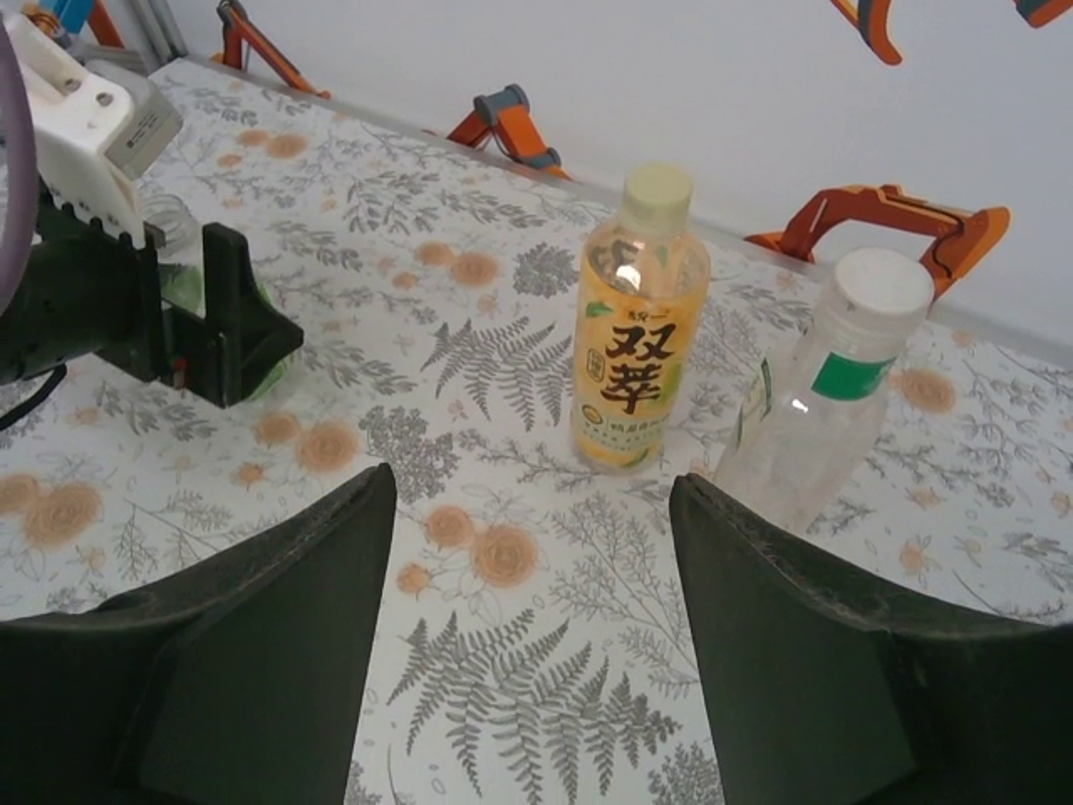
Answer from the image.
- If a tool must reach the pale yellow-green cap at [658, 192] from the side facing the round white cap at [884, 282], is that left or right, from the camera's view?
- Right.
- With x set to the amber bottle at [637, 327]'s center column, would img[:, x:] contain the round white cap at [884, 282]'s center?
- Yes.
